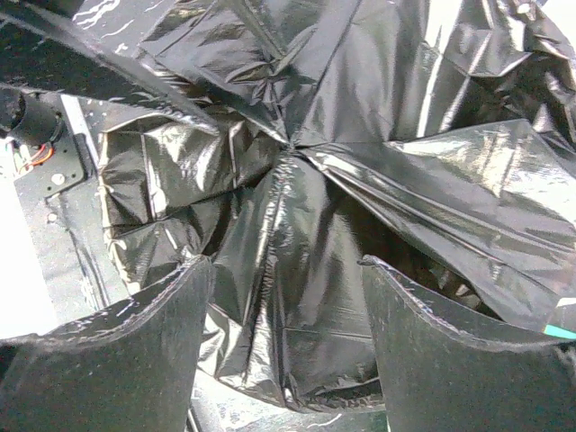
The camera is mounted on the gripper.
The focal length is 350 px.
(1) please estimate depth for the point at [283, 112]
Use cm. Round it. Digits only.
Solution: 17
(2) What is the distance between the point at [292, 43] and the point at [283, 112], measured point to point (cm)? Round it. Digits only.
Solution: 4
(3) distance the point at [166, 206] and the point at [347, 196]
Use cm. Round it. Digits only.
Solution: 10
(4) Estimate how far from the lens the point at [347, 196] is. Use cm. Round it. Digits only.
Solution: 17
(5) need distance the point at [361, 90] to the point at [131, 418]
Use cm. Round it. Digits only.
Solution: 17
